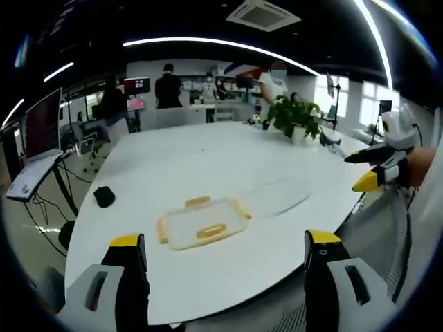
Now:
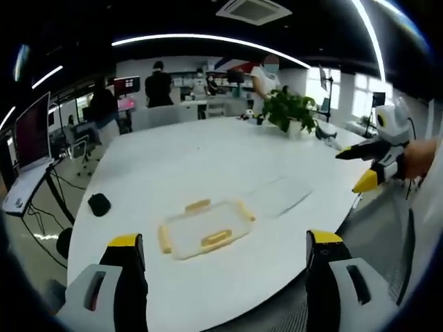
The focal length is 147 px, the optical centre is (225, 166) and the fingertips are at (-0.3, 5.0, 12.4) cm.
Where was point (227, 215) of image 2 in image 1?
[224, 212]
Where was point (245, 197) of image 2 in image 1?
[244, 196]
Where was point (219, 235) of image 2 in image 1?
[213, 229]
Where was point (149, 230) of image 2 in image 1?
[149, 223]
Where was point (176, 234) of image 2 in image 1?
[175, 227]
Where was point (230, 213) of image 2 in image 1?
[227, 210]
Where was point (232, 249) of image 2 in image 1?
[227, 243]
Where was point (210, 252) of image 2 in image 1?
[206, 244]
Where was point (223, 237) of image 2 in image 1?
[219, 231]
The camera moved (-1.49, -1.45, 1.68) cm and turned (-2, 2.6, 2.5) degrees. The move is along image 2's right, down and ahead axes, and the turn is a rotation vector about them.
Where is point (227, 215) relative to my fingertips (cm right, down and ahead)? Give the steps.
Match in image 1: (224, 212)
Lens distortion: small
With the camera's turn undone = (224, 212) rotated by (2, -2.6, -2.5) degrees = (219, 207)
Shift in x = 219 − 227 = -8 px, too small to triangulate
Estimated depth ≈ 32.5 cm
Right of the camera ≈ 0.5 cm
Down from the camera ≈ 11.2 cm
Offset = (right, down, depth) − fingertips = (0.5, 11.2, 32.5) − (-0.3, 5.0, 12.4) = (0.8, 6.2, 20.1) cm
Would the fingertips close on that exact spot? no
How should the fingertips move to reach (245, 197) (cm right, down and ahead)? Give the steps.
Match in image 1: (244, 196)
Lens distortion: small
With the camera's turn undone = (244, 196) rotated by (2, -2.6, -2.5) degrees = (238, 190)
Shift in x = 238 − 245 = -7 px, too small to triangulate
Estimated depth ≈ 38.0 cm
Right of the camera ≈ 5.3 cm
Down from the camera ≈ 8.2 cm
Offset = (right, down, depth) − fingertips = (5.3, 8.2, 38.0) − (-0.3, 5.0, 12.4) = (5.6, 3.2, 25.6) cm
Would the fingertips close on that exact spot? no
